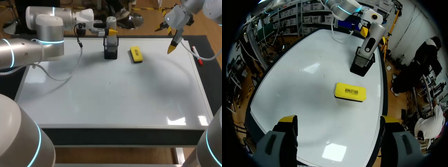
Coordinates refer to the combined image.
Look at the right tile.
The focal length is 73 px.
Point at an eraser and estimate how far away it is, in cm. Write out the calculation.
Location: (350, 91)
Edges: (334, 89), (366, 95)
Apparent span = √((366 − 334)² + (95 − 89)²) = 33 px
Real span ≈ 11.3 cm
Depth = focal length × real span / apparent span = 73 × 11.3 / 33 = 25.0 cm
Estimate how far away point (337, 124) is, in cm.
20.8
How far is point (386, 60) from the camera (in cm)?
188.4
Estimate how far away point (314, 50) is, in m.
0.37
